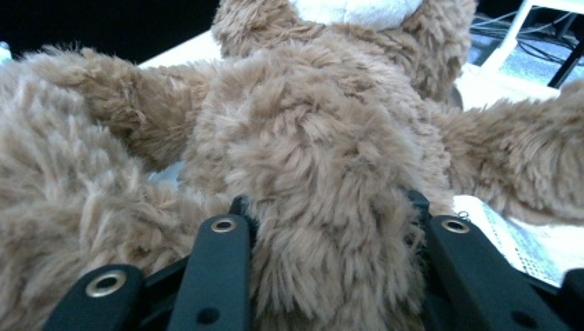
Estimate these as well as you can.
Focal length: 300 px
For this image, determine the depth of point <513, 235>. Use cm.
Around 26.7 centimeters.

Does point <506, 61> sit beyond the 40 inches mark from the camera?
Yes.

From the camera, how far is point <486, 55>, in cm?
Around 157.1 centimeters.

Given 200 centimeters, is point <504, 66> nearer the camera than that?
Yes.

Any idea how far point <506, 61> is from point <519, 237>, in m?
Around 1.659 meters.

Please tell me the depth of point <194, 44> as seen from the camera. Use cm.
Around 53.1 centimeters.

